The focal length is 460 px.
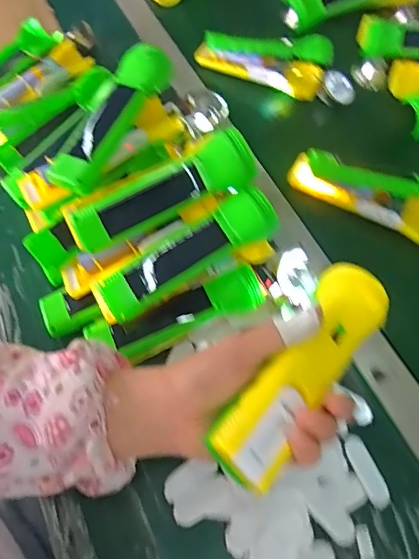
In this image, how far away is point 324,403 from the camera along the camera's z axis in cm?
30.8

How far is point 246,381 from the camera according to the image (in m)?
0.307

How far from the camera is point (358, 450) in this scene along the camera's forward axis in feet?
1.377

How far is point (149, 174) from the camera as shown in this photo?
0.386 meters

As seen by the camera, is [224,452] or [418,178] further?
[418,178]

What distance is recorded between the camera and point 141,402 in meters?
0.313

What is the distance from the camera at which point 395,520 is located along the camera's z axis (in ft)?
1.328

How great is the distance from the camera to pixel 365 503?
0.405m

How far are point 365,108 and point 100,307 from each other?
0.447 m

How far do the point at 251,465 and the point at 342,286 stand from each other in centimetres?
13.9

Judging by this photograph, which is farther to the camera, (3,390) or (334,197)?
(334,197)

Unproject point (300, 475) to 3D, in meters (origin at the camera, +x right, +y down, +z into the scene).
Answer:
(0.072, 0.155, 0.402)

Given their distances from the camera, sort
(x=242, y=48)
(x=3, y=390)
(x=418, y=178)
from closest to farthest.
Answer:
(x=3, y=390), (x=418, y=178), (x=242, y=48)

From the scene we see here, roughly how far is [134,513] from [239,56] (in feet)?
1.744

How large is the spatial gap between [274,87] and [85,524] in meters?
0.523

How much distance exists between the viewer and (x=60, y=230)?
1.387 feet

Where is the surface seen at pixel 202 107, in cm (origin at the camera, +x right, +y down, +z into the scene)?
(-0.8, -16.9, 43.5)

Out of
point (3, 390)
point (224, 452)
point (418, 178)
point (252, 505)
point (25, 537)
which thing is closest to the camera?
point (224, 452)

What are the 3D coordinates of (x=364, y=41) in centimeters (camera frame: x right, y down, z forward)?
(21.0, -32.7, 61.4)

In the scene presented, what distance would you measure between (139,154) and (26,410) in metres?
0.240

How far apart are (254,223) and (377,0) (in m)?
0.496

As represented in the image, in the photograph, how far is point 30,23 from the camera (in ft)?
1.866

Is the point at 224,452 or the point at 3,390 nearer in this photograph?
the point at 224,452
